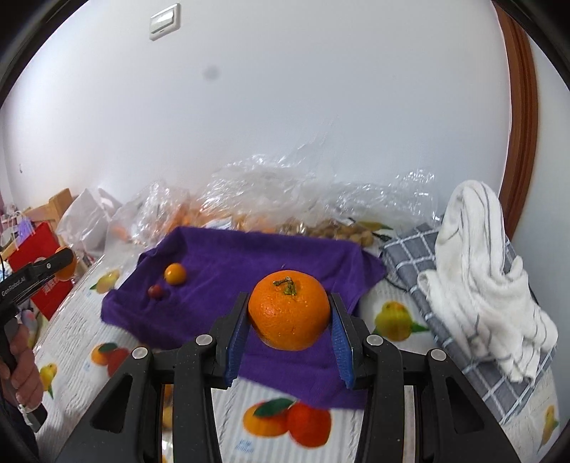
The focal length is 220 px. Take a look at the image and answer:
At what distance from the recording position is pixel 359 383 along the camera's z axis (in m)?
0.063

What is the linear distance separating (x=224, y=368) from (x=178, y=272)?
0.884 feet

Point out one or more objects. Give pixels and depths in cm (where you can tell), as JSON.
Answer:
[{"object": "small red fruit", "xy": [156, 291], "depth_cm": 27.2}, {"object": "grey checked cloth", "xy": [488, 386]}, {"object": "purple towel", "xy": [257, 260], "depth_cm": 34.5}, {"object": "red paper bag", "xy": [34, 245]}, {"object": "stem", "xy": [289, 288], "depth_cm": 9.9}]

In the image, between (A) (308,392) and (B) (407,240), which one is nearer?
(A) (308,392)

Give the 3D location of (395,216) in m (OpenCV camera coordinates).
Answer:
(0.169, -0.042, 0.320)

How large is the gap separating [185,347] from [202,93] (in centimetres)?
46.0

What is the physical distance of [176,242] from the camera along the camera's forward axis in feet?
1.187

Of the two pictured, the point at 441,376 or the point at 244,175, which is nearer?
the point at 441,376

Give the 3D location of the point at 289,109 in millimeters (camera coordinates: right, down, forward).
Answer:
(0, -244, 348)

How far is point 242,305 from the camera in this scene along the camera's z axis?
0.335 feet

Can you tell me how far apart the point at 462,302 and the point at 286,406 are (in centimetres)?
21.9

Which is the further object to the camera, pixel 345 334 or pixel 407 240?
pixel 407 240

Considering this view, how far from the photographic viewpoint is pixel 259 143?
393 millimetres

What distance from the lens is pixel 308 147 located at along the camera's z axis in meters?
0.320

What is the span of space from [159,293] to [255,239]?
17.5 cm

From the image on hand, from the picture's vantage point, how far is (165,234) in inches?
14.76

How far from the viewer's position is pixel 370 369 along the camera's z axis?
6.5 cm

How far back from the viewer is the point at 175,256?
1.158ft
